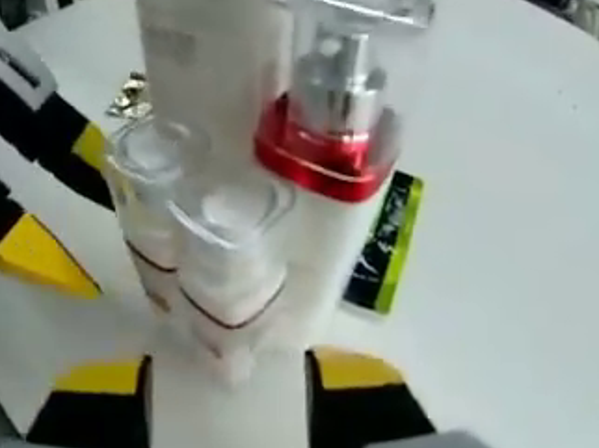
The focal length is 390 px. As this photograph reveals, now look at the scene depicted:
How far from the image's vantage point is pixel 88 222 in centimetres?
22.5

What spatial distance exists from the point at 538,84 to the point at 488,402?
429 millimetres

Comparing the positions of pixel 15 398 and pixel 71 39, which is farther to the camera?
pixel 71 39

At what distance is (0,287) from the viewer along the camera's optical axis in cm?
18.5

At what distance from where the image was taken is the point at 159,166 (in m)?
0.099

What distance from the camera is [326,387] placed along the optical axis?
9.4 cm

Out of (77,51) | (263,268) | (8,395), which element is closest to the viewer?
(263,268)

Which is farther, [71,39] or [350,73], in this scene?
[71,39]

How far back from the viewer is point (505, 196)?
285 mm

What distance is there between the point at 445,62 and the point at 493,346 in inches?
13.65

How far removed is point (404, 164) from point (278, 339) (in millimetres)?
177

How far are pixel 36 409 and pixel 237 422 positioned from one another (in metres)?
0.102

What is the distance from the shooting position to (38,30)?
15.94 inches

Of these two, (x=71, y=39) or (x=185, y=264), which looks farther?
(x=71, y=39)

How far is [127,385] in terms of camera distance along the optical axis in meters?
0.083

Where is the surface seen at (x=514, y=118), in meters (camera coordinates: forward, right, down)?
(0.362, 0.234, -0.103)

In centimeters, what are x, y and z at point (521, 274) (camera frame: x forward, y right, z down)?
(23.9, 15.5, 3.8)

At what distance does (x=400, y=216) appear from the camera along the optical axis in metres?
0.256

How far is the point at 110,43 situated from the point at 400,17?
420 millimetres

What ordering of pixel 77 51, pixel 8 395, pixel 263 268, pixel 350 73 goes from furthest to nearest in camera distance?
pixel 77 51 > pixel 8 395 > pixel 263 268 > pixel 350 73

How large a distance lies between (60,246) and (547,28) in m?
0.900

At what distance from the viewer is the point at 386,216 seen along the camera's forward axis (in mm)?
254

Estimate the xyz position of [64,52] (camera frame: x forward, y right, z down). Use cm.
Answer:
(36.2, -26.9, -19.7)
